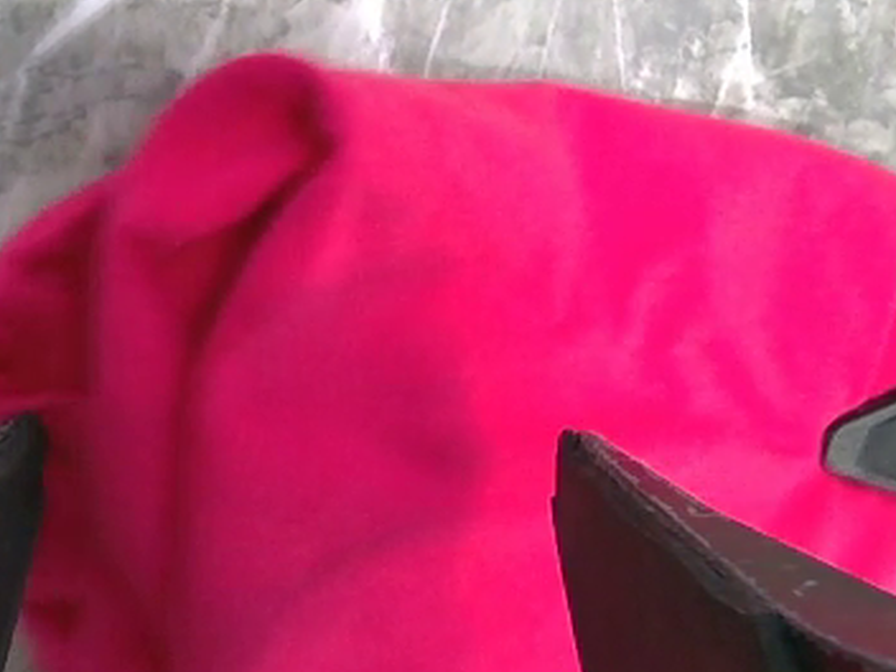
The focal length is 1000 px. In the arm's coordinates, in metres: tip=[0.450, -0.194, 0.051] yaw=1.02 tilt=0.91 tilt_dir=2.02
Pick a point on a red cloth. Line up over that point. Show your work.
Red cloth: at (306, 342)
Spot straight below the gripper: (246, 427)
Offset right in the picture ≈ 0.010 m
Offset up in the picture ≈ 0.013 m
Picture right, in the arm's axes = (cos(yaw), sin(yaw)) = (cos(1.02), sin(1.02)) = (0.523, 0.852)
Picture up, in the arm's axes = (-sin(yaw), cos(yaw)) = (-0.852, 0.523)
Move = offset right × picture right + offset up × picture up = 0.010 × (0.523, 0.852) + 0.013 × (-0.852, 0.523) = (-0.006, 0.015) m
Goal = tip + move = (0.450, -0.194) + (-0.006, 0.015) = (0.444, -0.179) m
Distance to move = √((-0.006)² + 0.015²) = 0.016 m
Lined up to begin with (within 0.02 m)? 0.016 < 0.02, so yes
